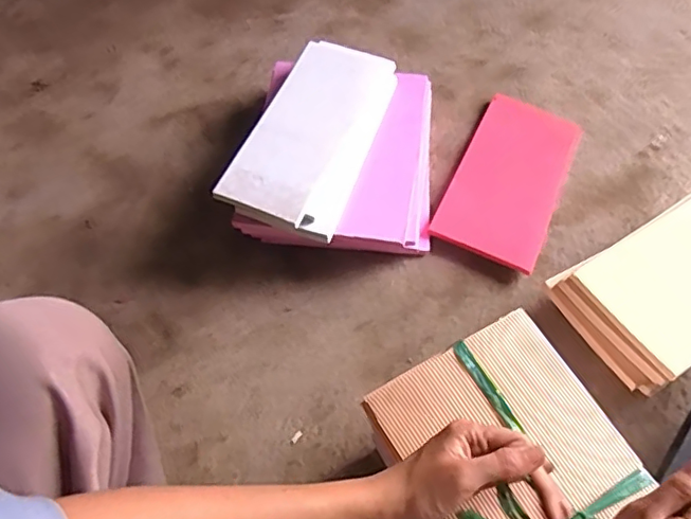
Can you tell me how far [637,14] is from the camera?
3.492 ft

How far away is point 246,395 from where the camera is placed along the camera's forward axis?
2.360ft

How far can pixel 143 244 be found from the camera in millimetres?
814

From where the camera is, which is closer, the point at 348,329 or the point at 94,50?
the point at 348,329

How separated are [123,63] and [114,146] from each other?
17.8cm

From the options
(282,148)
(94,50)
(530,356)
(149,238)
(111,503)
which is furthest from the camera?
(94,50)

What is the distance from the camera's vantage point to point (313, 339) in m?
0.75

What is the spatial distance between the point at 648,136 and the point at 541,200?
238 mm

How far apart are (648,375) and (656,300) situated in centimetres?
9.4

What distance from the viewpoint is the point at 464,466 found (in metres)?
0.37

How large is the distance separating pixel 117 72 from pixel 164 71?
0.08 metres

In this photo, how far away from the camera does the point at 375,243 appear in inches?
29.53

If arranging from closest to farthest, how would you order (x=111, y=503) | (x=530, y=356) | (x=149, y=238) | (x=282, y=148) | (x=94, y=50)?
(x=111, y=503), (x=530, y=356), (x=282, y=148), (x=149, y=238), (x=94, y=50)

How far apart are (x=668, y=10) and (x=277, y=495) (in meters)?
1.12

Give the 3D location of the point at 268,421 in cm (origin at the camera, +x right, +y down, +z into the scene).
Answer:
(-9.2, 19.3, 70.7)

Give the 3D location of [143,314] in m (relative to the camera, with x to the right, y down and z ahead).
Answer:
(-0.262, 0.071, 0.766)

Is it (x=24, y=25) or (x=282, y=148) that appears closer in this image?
(x=282, y=148)

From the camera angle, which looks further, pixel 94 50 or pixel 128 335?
pixel 94 50

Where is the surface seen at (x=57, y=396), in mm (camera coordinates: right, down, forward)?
(-157, 75, 322)

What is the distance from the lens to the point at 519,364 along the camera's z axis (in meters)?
0.49

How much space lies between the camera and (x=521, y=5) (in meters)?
1.10

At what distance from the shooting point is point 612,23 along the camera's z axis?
104.8 cm

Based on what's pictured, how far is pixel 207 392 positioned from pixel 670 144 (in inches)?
30.27
